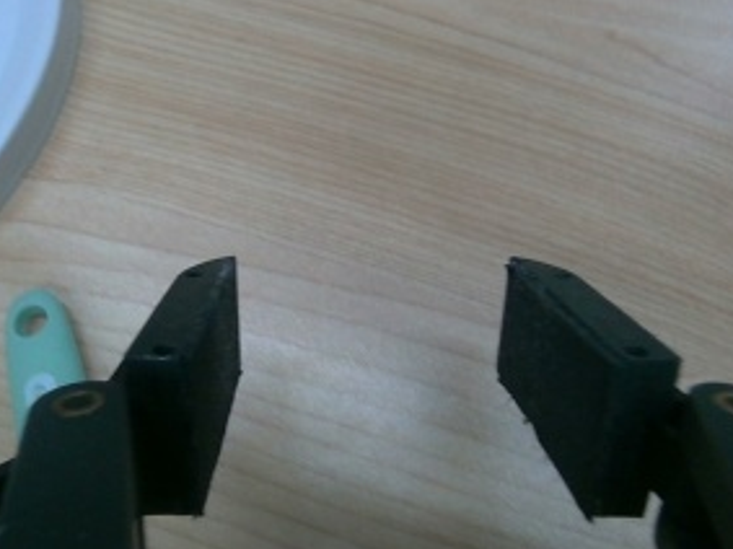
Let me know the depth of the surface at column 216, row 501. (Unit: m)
roughly 0.122 m
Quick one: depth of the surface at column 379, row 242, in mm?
roughly 145 mm
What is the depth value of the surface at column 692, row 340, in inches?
roughly 5.5 in
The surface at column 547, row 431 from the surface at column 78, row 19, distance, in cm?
roughly 17.3 cm
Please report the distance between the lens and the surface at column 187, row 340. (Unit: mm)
roughly 70 mm
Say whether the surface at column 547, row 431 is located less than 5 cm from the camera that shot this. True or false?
false
